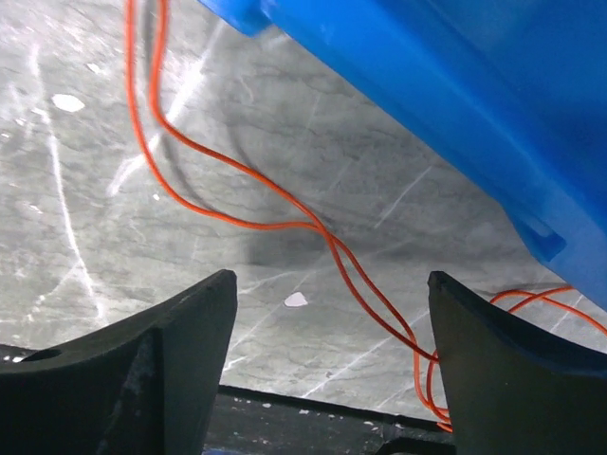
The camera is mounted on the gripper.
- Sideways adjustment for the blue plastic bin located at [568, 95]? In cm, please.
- 7.1cm right.
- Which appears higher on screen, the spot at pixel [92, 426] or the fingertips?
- The fingertips.
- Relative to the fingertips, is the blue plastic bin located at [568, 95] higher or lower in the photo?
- Higher.
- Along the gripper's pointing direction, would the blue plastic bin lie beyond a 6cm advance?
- Nope.
